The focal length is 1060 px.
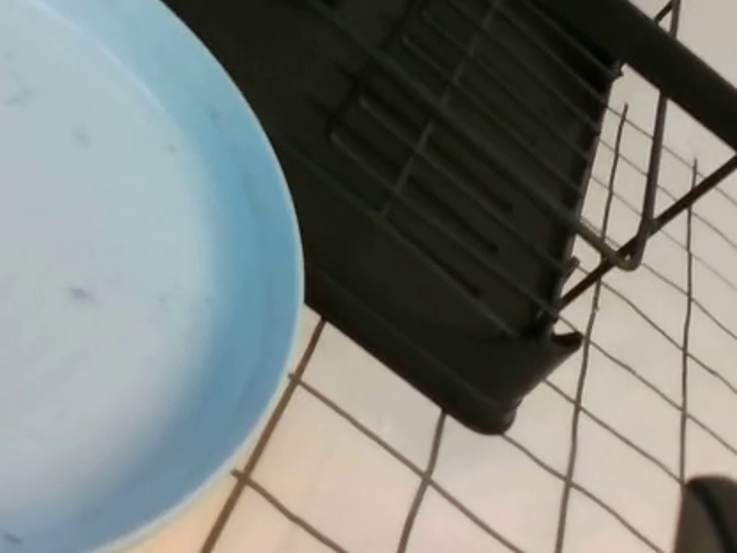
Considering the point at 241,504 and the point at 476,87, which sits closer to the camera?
the point at 241,504

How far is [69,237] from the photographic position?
0.827ft

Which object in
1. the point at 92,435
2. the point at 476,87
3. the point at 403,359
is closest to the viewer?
the point at 92,435

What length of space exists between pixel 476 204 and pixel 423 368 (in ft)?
0.28

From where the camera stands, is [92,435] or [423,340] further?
[423,340]

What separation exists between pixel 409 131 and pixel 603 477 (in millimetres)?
138

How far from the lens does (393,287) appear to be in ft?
1.04

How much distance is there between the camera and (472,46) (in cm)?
44.7

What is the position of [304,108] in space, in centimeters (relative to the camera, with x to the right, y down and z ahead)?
(-2.1, -5.6, 35.6)

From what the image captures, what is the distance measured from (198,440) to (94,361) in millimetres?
32

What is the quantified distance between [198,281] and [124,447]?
0.05m

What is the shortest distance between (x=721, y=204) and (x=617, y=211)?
0.315 feet

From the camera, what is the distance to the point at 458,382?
12.32 inches

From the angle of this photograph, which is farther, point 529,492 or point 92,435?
point 529,492

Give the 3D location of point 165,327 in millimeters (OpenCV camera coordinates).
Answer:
(-47, 12, 247)

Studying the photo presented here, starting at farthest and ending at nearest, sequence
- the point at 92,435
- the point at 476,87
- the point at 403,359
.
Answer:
the point at 476,87, the point at 403,359, the point at 92,435

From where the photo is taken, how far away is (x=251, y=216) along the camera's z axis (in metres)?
0.26

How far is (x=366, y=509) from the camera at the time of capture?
271mm

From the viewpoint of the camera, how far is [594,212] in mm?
431

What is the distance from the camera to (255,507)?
251mm

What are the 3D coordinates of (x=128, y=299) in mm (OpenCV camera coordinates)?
(-56, 5, 249)

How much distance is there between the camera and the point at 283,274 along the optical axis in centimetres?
24.9

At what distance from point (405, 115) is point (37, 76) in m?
0.15
